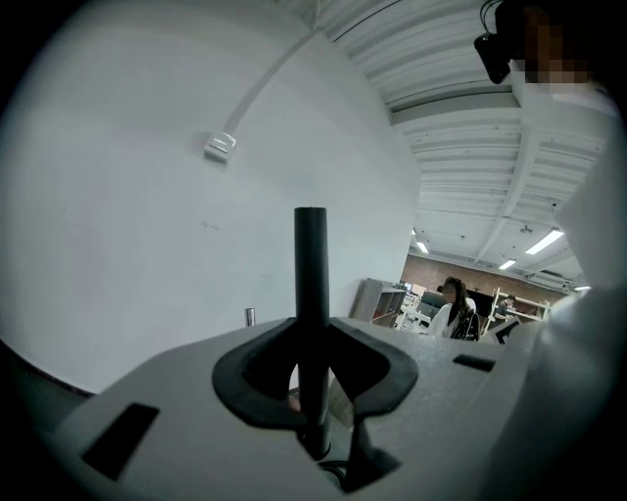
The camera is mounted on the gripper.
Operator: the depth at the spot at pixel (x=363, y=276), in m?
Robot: 1.12 m.
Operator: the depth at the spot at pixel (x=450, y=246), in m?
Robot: 4.40 m.
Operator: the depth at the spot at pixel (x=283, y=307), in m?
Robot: 0.69 m.
